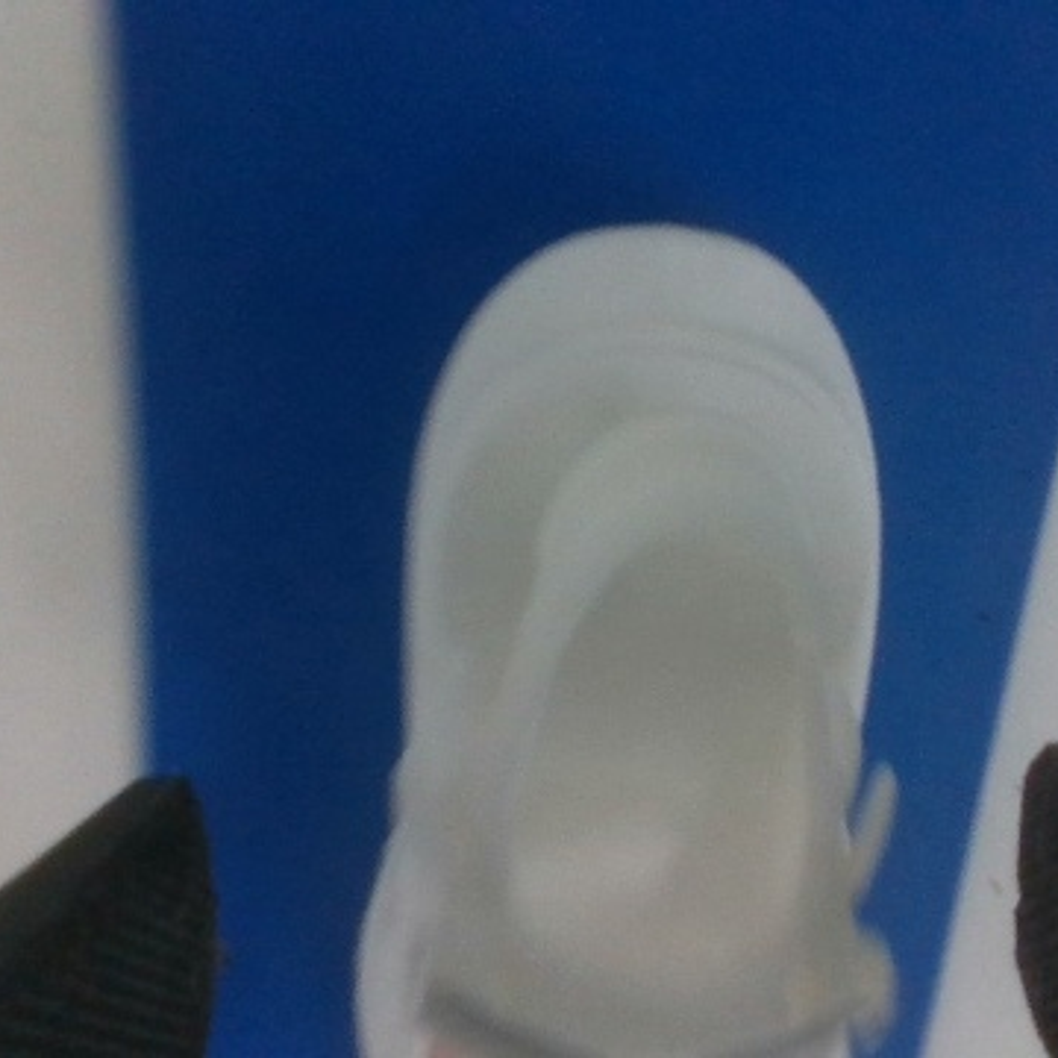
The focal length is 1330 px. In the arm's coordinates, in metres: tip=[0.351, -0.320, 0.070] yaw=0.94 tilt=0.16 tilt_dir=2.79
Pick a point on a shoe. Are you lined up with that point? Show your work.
Shoe: at (639, 677)
Going straight down, the gripper lands at: (637, 732)
Error right in the image: about 0.001 m
Error up in the image: about 0.006 m
Image right, in the arm's axes = (cos(yaw), sin(yaw)) = (cos(0.94), sin(0.94)) = (0.590, 0.808)
Image up, in the arm's axes = (-sin(yaw), cos(yaw)) = (-0.808, 0.590)
Move = error right * image right + error up * image up = 0.001 * (0.590, 0.808) + 0.006 * (-0.808, 0.590) = (-0.004, 0.004) m
Goal = tip + move = (0.351, -0.320) + (-0.004, 0.004) = (0.347, -0.316) m
Length of the move = sqrt((-0.004)^2 + 0.004^2) = 0.006 m
Lined up (within 0.02 m)? 0.006 < 0.02, so yes
